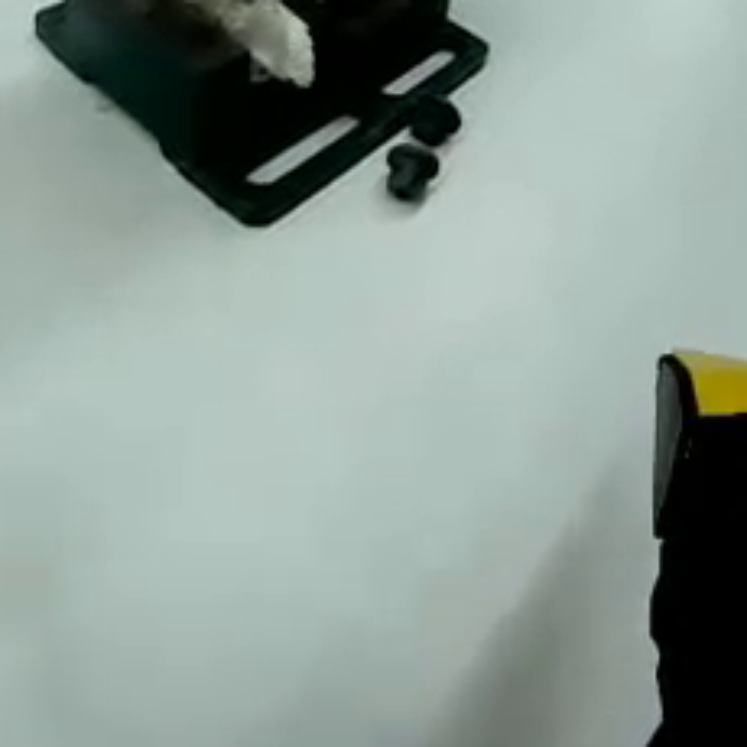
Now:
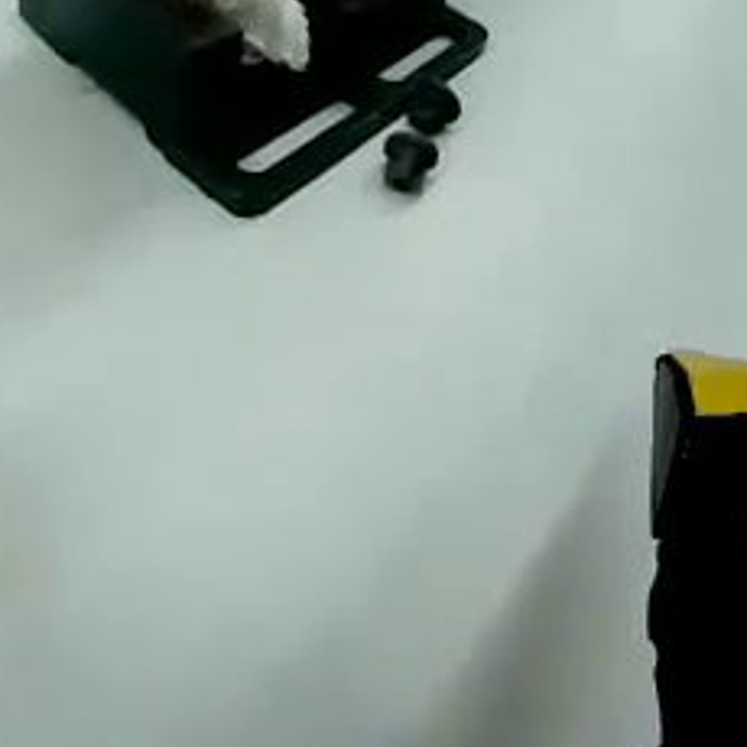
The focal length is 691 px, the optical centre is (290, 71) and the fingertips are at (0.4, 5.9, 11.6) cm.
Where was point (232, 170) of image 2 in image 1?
[242, 183]
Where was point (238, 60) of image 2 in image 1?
[246, 78]
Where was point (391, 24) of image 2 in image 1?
[394, 40]
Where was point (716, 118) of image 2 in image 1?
[715, 126]
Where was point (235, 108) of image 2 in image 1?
[244, 123]
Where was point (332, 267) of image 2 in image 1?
[338, 279]
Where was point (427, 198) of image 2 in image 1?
[428, 207]
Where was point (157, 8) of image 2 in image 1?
[168, 29]
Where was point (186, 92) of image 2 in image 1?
[197, 109]
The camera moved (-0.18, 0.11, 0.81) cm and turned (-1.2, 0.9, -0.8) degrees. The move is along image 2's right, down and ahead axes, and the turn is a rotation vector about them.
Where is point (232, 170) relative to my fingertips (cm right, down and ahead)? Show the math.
Match in image 1: (242, 183)
Lens distortion: small
Corrected for the turn = (242, 183) rotated by (1.2, -0.9, 0.8) degrees = (230, 168)
Disparity in x = 230 - 232 = -2 px, too small to triangulate
Depth by eye ≈ 20.8 cm
Right of the camera = (x - centre x) × depth / focal length = (232 - 290) × 20.8 / 691 = -1.7 cm
Down from the camera = (y - centre y) × depth / focal length = (170 - 71) × 20.8 / 691 = 3.0 cm
Offset = (right, down, depth) - fingertips = (-1.7, 3.0, 20.8) - (0.4, 5.9, 11.6) = (-2.1, -2.9, 9.2) cm
Between the fingers? no
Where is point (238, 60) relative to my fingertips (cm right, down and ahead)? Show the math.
Match in image 1: (246, 78)
Lens distortion: small
Corrected for the turn = (246, 78) rotated by (1.2, -0.9, 0.8) degrees = (235, 63)
Disparity in x = 235 - 238 = -3 px, too small to triangulate
Depth by eye ≈ 20.5 cm
Right of the camera = (x - centre x) × depth / focal length = (238 - 290) × 20.5 / 691 = -1.5 cm
Down from the camera = (y - centre y) × depth / focal length = (60 - 71) × 20.5 / 691 = -0.3 cm
Offset = (right, down, depth) - fingertips = (-1.5, -0.3, 20.5) - (0.4, 5.9, 11.6) = (-1.9, -6.2, 8.9) cm
Between the fingers? no
